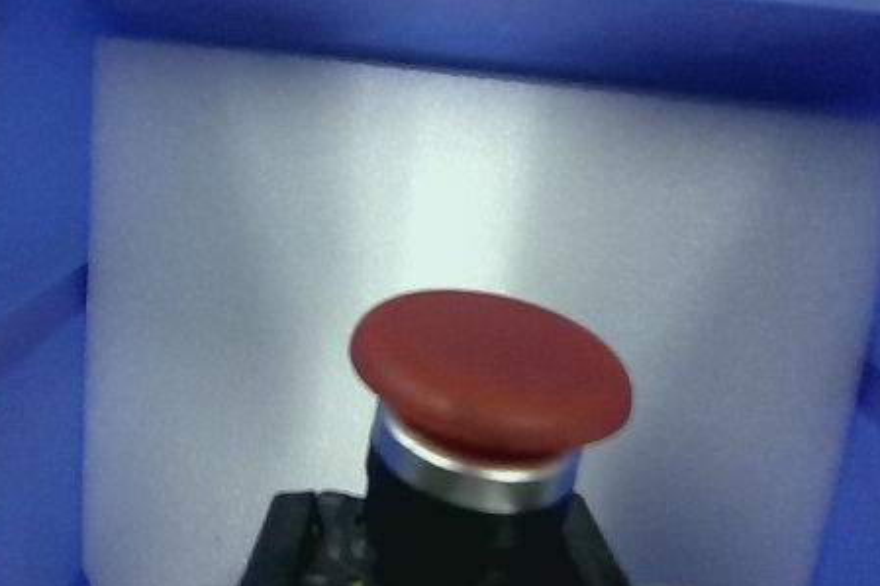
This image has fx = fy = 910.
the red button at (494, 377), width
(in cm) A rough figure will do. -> 4 centimetres
